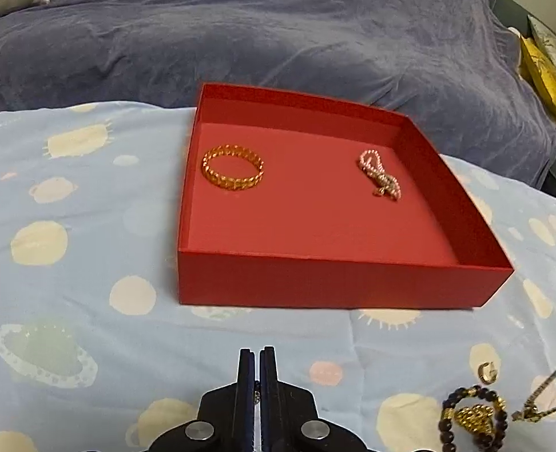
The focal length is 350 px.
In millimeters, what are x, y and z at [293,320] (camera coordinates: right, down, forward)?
(10, 58, 216)

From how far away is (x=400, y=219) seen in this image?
0.320 m

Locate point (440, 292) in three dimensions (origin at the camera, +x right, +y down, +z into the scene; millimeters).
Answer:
(116, 44, 232)

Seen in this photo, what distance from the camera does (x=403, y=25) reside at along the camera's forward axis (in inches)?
41.67

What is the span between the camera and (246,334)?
7.94 inches

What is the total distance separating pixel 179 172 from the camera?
302mm

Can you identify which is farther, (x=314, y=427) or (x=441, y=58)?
(x=441, y=58)

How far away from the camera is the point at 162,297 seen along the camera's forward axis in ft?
0.682

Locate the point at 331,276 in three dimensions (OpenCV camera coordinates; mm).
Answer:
(31, 28, 200)

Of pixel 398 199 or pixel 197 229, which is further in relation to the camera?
pixel 398 199

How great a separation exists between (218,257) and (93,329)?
8.7 centimetres

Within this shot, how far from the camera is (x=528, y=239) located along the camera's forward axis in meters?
0.376

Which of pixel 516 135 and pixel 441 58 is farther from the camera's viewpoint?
pixel 441 58

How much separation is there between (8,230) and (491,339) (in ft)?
1.288

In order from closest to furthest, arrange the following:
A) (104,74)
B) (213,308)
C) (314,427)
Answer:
1. (314,427)
2. (213,308)
3. (104,74)

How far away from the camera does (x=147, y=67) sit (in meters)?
0.715

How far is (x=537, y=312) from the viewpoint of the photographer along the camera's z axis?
0.913 ft

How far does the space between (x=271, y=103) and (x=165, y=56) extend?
0.489m

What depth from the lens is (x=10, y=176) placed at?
0.255m

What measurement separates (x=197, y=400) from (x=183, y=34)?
0.785 m

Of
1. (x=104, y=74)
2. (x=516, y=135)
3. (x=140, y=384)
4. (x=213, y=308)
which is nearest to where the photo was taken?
(x=140, y=384)

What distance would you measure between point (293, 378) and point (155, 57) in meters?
0.759

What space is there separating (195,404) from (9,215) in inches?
8.21
